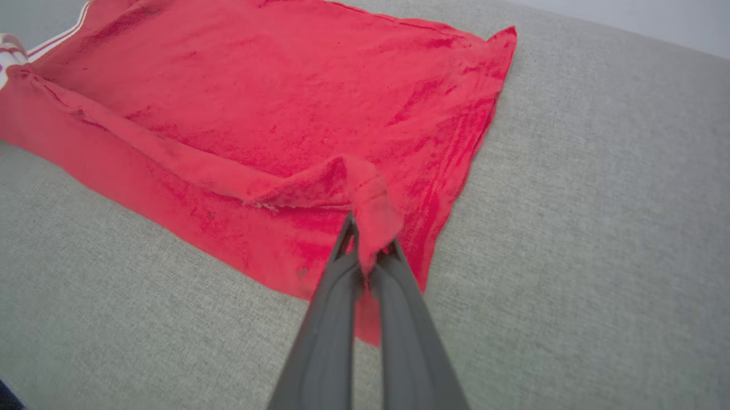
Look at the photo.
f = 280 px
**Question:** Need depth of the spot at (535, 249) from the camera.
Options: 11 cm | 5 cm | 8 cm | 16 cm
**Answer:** 16 cm

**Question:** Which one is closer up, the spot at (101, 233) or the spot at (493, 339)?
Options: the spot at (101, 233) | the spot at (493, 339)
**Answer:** the spot at (493, 339)

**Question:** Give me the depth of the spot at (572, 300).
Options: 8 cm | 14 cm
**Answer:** 14 cm

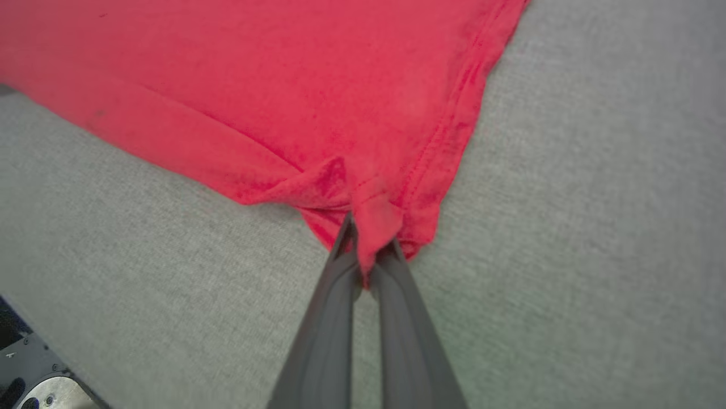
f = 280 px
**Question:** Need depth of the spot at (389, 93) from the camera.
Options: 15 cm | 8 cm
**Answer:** 15 cm

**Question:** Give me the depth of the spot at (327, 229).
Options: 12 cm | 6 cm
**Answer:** 12 cm

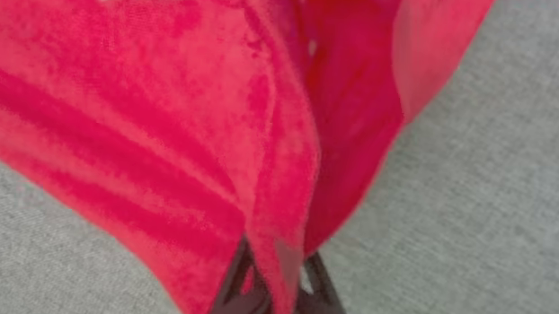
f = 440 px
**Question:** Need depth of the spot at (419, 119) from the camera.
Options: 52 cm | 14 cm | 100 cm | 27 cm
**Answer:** 14 cm

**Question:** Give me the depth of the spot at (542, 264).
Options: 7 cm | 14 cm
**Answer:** 14 cm

